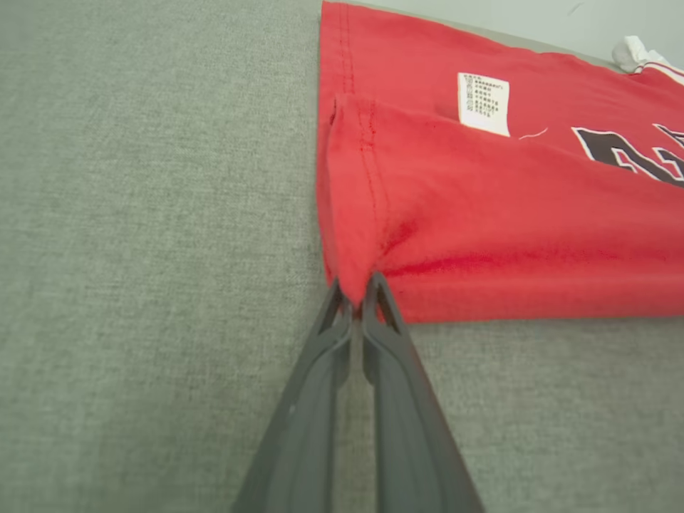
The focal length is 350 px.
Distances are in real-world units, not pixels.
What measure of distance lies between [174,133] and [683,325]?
0.216 metres

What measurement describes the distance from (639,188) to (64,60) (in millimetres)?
282

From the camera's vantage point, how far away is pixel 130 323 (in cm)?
9.9

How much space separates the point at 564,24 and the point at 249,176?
0.523 metres

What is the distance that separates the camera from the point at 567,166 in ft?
0.507

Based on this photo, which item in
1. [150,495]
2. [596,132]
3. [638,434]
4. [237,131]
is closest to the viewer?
[150,495]

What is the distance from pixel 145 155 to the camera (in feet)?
0.423

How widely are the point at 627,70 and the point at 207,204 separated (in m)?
0.352

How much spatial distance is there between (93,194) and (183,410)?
81 millimetres

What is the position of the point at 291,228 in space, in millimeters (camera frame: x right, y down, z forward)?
(-18, -10, 120)

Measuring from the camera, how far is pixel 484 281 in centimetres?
11.8

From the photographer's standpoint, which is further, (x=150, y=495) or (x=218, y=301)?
(x=218, y=301)

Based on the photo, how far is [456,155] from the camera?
14.7cm

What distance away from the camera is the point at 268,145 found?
140mm

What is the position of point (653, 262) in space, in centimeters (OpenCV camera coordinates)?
(12.9, 0.3, 13.5)

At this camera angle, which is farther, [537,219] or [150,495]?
[537,219]

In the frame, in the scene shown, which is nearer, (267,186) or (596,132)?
(267,186)

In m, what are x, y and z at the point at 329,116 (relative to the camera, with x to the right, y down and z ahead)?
(-0.006, -0.063, 0.152)

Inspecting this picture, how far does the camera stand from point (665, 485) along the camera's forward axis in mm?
99

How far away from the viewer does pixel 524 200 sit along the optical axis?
0.136m

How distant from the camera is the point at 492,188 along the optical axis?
137 mm

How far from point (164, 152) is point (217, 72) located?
0.058m

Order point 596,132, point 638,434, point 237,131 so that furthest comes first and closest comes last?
point 596,132 → point 237,131 → point 638,434
